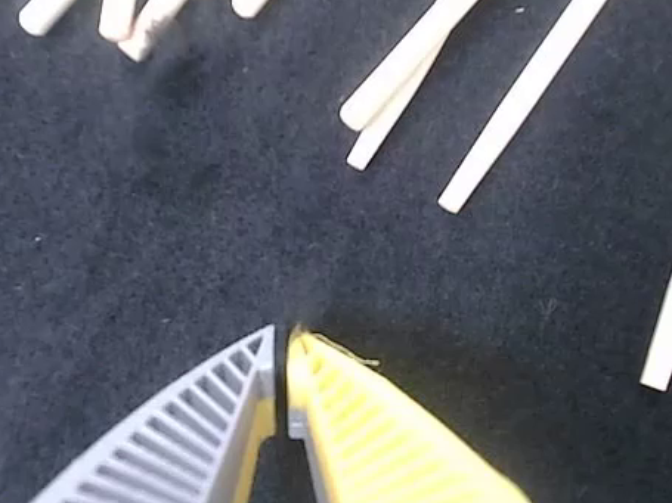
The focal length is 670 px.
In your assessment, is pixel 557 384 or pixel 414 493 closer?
pixel 414 493

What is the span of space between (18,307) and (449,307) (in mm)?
88

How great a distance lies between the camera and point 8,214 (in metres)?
0.137

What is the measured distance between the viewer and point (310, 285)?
0.138 metres

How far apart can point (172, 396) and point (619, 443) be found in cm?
9.0

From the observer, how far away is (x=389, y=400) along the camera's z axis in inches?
4.19

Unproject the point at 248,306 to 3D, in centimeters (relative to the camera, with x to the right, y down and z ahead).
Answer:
(-1.8, 1.1, 13.7)

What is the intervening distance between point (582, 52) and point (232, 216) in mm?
81

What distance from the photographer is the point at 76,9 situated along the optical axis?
0.459 ft

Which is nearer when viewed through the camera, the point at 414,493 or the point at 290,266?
the point at 414,493

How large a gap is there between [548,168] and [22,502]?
0.126 metres

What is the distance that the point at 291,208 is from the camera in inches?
5.47

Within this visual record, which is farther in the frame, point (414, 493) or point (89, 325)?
point (89, 325)

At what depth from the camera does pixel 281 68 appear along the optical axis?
0.462 ft

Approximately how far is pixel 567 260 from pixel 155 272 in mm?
85

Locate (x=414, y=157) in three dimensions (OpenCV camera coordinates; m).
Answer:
(0.016, -0.020, 0.140)

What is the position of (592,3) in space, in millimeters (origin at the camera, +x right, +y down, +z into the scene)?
(53, -51, 141)

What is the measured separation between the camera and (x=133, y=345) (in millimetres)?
136

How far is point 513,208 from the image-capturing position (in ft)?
0.461

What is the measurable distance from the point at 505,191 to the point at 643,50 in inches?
1.65

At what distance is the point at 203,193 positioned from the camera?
5.45 inches
